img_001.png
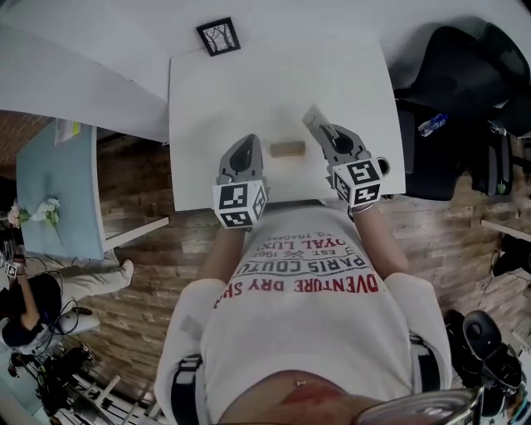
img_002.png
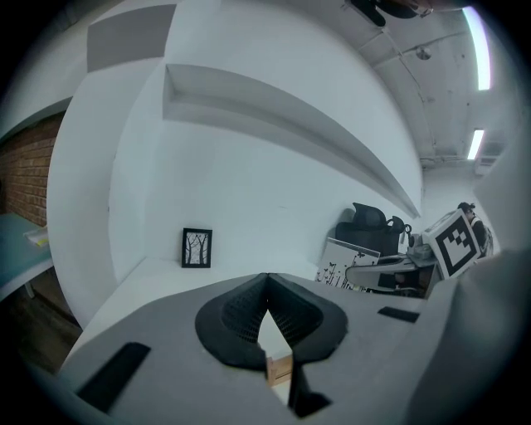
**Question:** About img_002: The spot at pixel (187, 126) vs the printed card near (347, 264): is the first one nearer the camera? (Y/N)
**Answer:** N.

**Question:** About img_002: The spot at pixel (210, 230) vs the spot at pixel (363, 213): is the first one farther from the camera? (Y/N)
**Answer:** N.

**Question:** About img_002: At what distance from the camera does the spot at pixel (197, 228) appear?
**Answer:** 0.455 m.

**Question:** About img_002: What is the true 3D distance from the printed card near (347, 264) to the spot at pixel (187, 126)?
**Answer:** 0.656 m.

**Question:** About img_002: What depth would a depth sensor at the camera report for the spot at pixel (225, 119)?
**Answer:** 0.446 m.

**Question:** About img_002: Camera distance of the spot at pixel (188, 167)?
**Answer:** 0.419 m.

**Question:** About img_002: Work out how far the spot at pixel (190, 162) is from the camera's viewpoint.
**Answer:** 0.421 m.

